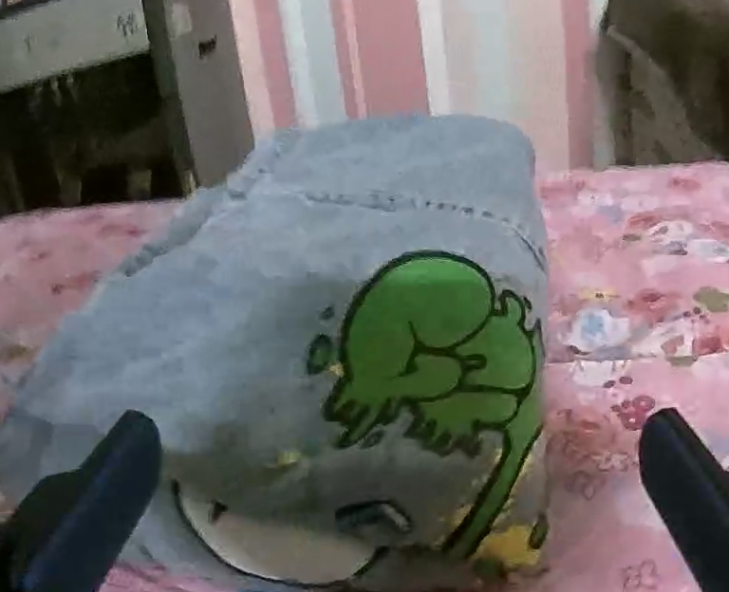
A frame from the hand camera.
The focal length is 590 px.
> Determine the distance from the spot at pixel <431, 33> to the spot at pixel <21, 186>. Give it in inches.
~28.1 inches
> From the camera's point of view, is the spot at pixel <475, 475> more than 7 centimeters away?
yes
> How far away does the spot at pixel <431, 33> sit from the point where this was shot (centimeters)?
89.2 centimeters or so.
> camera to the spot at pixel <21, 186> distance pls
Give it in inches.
Approximately 32.0 inches.
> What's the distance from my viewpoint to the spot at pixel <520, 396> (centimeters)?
18.8 centimeters, roughly.
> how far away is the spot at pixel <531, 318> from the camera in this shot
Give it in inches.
The spot at pixel <531, 318> sits about 8.3 inches away.
